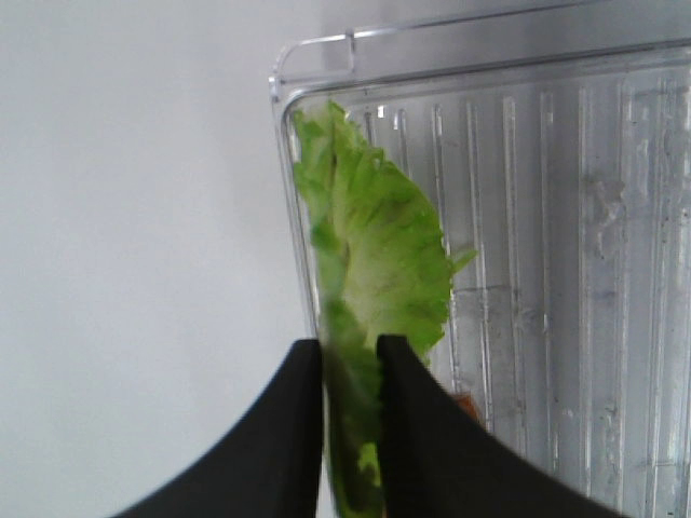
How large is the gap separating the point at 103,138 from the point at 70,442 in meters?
0.133

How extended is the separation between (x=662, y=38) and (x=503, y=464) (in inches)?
5.61

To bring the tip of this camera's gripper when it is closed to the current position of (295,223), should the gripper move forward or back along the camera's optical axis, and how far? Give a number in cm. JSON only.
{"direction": "forward", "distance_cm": 6.8}

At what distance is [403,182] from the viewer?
0.564 feet

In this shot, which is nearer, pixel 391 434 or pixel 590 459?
pixel 391 434

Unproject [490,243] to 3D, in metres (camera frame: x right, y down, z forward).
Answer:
(0.050, 0.003, 0.181)

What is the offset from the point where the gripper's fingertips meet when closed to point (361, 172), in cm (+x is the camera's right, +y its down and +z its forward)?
(0.5, -5.1, 3.9)

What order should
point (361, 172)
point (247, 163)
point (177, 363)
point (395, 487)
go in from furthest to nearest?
1. point (177, 363)
2. point (247, 163)
3. point (361, 172)
4. point (395, 487)

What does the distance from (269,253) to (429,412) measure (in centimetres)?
11.8

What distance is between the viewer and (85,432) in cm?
22.7

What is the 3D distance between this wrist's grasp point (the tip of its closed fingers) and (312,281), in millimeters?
75

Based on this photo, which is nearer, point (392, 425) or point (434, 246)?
point (392, 425)

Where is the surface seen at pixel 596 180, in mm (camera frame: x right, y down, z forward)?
(80, -17, 170)

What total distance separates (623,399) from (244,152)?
158mm

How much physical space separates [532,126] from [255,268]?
10.6 cm

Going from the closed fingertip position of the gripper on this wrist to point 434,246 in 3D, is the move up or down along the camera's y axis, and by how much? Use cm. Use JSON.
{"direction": "up", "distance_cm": 2.8}

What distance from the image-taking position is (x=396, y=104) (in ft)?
0.566

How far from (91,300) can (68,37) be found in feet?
0.317

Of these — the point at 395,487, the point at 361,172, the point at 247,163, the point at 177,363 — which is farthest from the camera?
the point at 177,363

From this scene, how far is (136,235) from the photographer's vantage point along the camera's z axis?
0.199 metres

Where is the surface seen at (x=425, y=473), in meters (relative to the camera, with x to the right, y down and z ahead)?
(0.010, 0.030, 0.068)

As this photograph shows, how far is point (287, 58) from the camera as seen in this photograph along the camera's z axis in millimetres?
174

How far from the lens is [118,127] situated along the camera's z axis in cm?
18.8

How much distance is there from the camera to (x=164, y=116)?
18.5cm

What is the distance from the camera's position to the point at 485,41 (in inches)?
6.46

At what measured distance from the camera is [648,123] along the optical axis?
6.43 inches

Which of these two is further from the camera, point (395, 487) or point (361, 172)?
point (361, 172)
